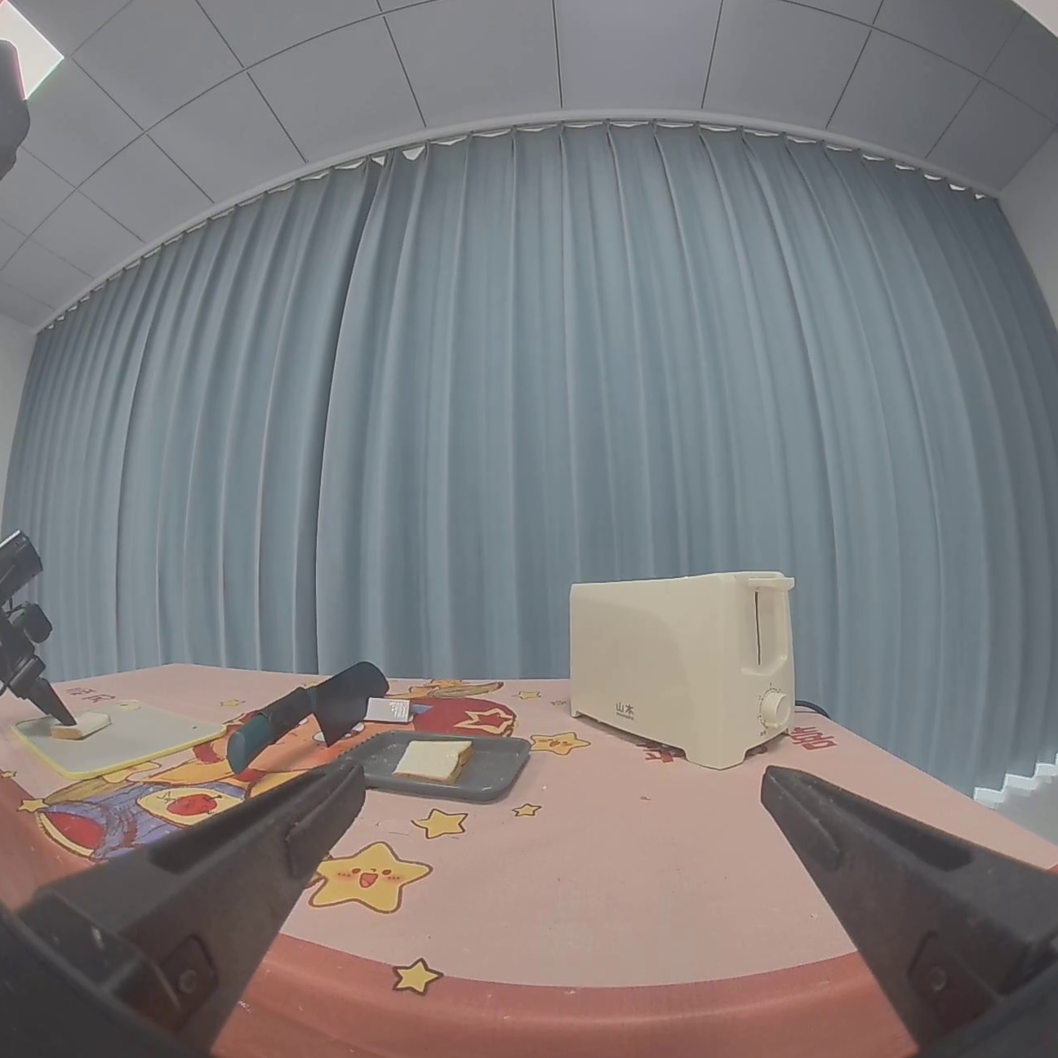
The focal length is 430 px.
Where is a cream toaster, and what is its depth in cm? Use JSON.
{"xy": [689, 664], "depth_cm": 34.3}
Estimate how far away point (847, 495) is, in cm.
116.6
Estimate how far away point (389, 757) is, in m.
0.346
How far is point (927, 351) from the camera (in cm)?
114.8
